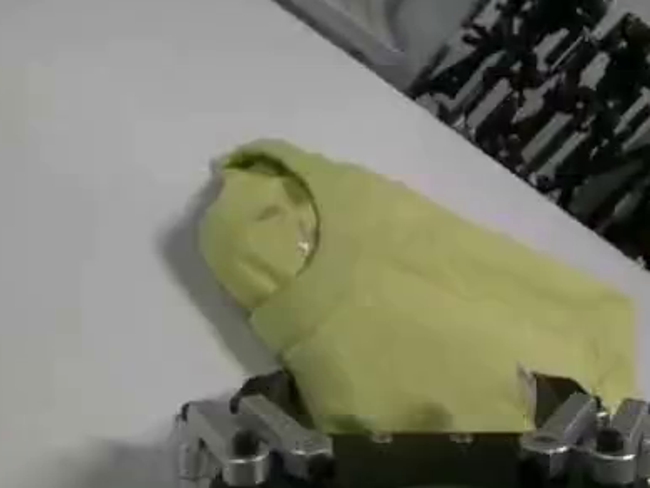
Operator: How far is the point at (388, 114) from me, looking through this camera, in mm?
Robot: 546 mm
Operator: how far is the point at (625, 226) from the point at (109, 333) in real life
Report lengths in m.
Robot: 1.526 m
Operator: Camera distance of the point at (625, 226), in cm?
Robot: 142.8 cm
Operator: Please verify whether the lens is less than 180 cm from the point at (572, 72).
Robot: yes
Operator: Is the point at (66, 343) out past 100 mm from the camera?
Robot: yes
